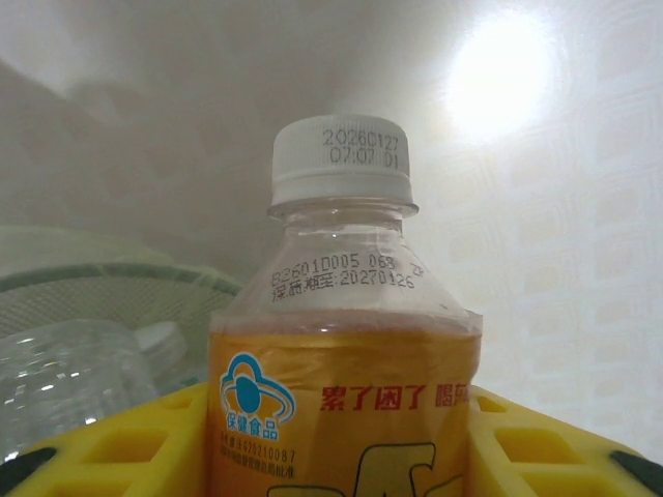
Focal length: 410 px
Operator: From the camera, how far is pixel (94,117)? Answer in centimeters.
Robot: 27.8 centimeters.
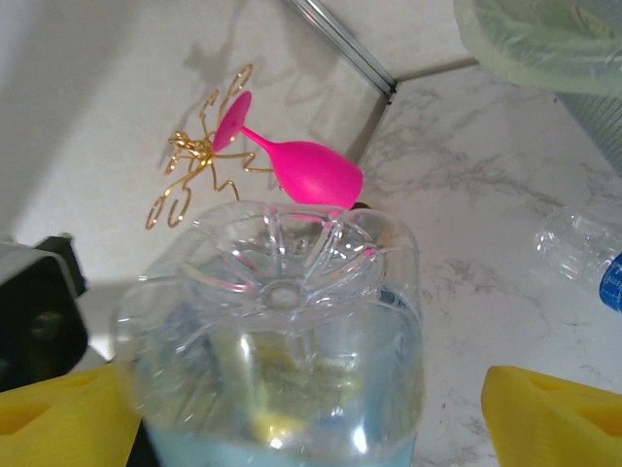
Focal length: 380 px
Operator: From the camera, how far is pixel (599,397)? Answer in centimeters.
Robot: 7.3 centimeters.
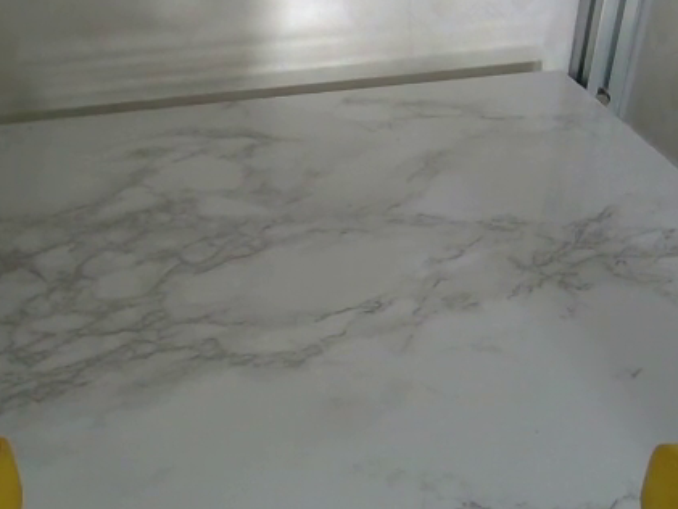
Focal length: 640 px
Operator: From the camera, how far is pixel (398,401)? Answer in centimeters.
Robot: 23.6 centimeters.
